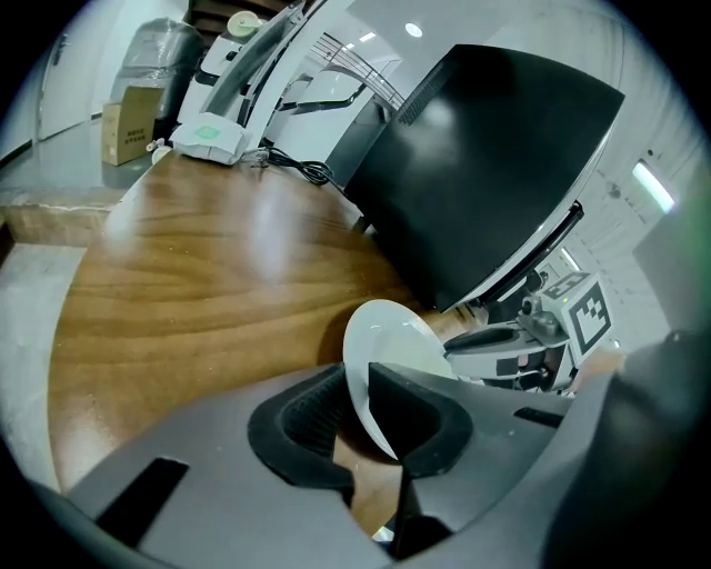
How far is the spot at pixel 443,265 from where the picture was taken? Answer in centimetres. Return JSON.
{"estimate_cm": 21.3}
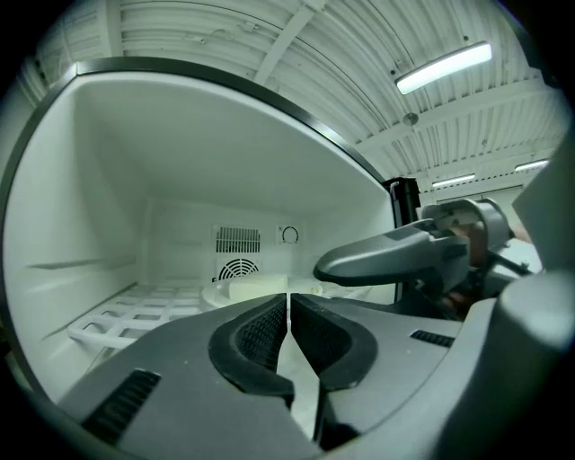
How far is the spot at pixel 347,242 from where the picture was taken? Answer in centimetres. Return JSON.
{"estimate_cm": 27.6}
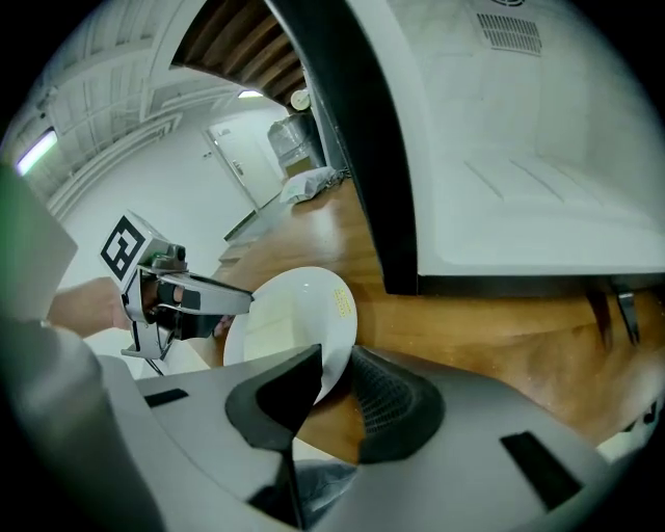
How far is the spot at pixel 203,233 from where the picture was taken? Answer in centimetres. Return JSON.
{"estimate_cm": 222.6}
